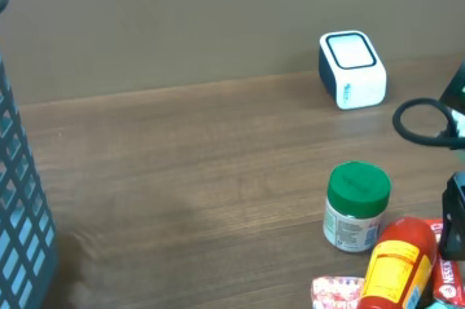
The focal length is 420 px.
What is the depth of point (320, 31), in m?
0.772
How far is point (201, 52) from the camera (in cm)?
74.4
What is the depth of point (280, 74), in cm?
79.7
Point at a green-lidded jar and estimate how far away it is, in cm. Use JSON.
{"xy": [360, 182], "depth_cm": 44.6}
